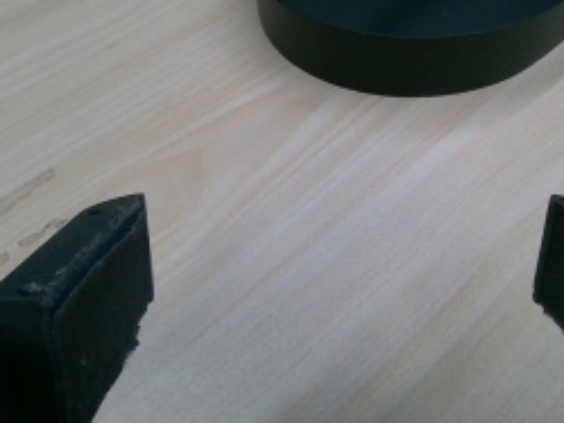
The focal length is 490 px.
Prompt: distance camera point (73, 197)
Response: In camera coordinates, point (73, 197) has a depth of 20.2 cm.

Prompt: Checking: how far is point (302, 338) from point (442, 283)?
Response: The direct distance between point (302, 338) and point (442, 283) works out to 4.9 cm.

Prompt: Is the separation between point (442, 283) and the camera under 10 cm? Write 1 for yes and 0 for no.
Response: 0

